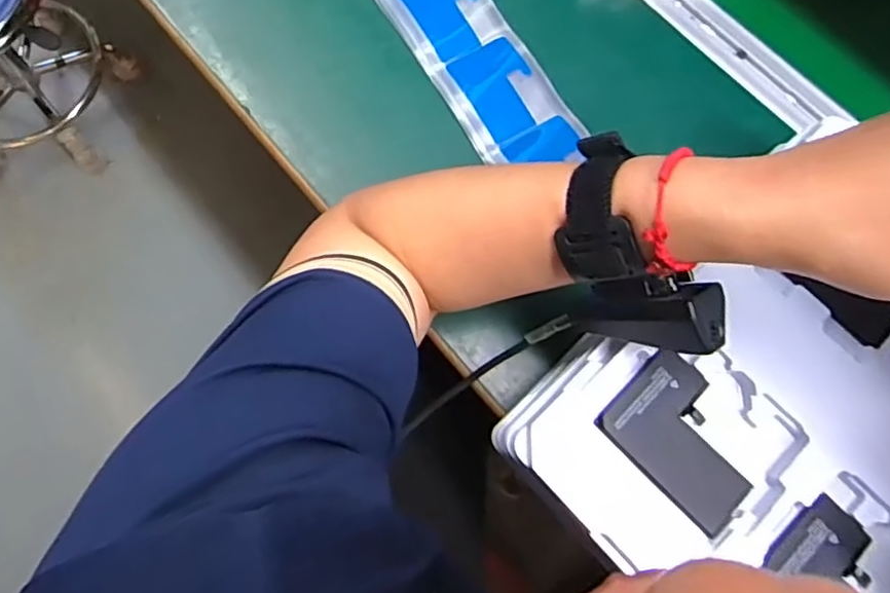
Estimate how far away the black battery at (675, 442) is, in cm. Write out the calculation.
Opposite edges: (631, 379), (746, 496)
Real size: about 8.5 cm
Apparent size = sqrt((746 - 631)^2 + (496 - 379)^2) = 164 px
Focal length: about 650 px
Depth = focal length * real size / apparent size = 650 * 8.5 / 164 = 33.7 cm
